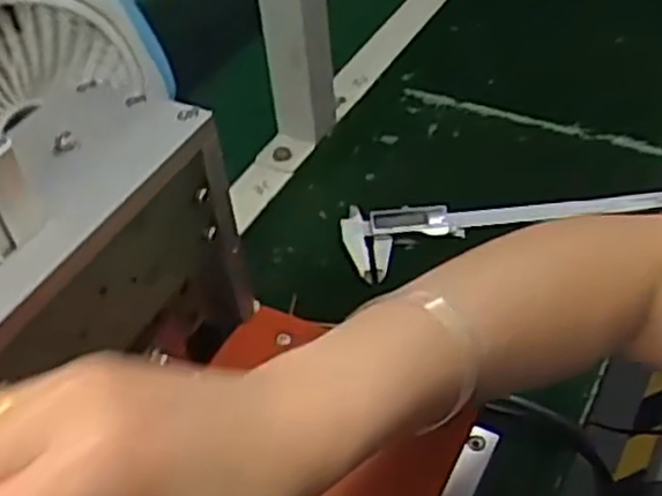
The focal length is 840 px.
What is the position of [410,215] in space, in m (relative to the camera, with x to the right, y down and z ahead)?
(0.063, -0.026, 0.661)

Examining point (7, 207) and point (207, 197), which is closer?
point (7, 207)

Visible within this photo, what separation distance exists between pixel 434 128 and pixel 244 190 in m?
0.186

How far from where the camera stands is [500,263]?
0.360 m

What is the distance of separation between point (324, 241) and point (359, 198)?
57 millimetres

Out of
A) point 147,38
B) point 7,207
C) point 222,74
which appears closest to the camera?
point 7,207

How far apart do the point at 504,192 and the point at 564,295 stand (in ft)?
1.118

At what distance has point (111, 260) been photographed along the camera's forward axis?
0.352m

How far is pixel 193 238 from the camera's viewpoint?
404 millimetres

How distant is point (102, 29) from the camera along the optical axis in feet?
1.886

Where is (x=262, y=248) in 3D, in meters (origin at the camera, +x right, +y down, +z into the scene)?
(-0.054, 0.000, 0.663)

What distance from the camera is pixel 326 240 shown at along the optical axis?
2.181 ft

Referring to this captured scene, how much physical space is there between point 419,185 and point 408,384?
412 mm

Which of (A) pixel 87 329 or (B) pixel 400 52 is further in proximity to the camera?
(B) pixel 400 52

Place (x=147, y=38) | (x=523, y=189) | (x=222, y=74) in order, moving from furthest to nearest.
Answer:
(x=222, y=74), (x=523, y=189), (x=147, y=38)

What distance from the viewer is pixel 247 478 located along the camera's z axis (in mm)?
239

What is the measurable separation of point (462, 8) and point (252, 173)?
0.363 meters

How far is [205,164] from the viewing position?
38.4 centimetres

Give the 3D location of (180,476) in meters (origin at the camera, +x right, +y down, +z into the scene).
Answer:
(-0.040, 0.062, 0.226)

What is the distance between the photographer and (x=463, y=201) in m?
0.671

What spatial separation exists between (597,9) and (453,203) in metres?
0.348

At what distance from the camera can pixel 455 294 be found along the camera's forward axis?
330 mm

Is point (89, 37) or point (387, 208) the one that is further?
point (387, 208)
